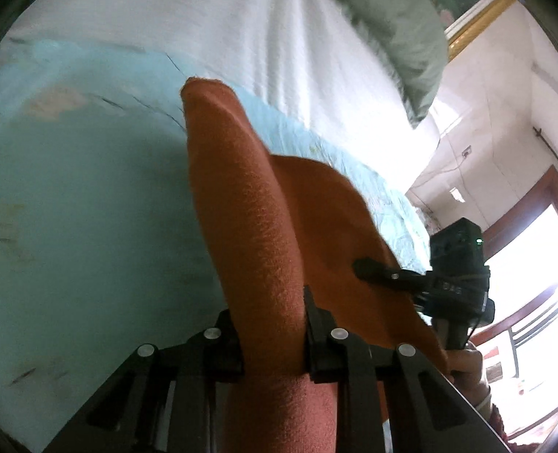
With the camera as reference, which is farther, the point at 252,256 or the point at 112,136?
the point at 112,136

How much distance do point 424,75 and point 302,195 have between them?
47.5 centimetres

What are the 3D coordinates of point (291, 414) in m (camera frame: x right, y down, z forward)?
(0.005, 0.069, 0.062)

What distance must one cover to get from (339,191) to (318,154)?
0.177 metres

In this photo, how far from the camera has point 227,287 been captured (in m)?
0.084

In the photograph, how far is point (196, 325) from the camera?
148 millimetres

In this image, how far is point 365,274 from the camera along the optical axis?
0.617ft

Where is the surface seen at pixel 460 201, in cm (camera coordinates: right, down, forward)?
(143.7, -20.9, 135.5)

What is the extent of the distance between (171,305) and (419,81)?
62.7cm

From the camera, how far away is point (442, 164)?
1.032 metres

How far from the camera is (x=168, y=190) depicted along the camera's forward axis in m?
0.184

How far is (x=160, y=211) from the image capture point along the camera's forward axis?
0.172 metres

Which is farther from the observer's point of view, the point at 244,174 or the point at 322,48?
the point at 322,48

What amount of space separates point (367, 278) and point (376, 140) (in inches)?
17.56

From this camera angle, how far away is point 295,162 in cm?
23.6

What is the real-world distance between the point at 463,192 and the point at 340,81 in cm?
159.4

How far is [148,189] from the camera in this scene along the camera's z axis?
0.559 ft

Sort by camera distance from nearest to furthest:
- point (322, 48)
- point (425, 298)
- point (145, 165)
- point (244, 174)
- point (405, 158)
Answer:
1. point (244, 174)
2. point (425, 298)
3. point (145, 165)
4. point (322, 48)
5. point (405, 158)

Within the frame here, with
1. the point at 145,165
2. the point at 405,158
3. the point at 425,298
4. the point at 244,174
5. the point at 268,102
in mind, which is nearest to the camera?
the point at 244,174

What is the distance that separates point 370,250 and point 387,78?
406 mm

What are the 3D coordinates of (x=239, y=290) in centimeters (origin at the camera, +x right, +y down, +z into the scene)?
(-1.5, 2.4, 8.1)

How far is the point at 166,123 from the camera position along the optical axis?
21.0 centimetres

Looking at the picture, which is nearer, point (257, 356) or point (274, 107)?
point (257, 356)
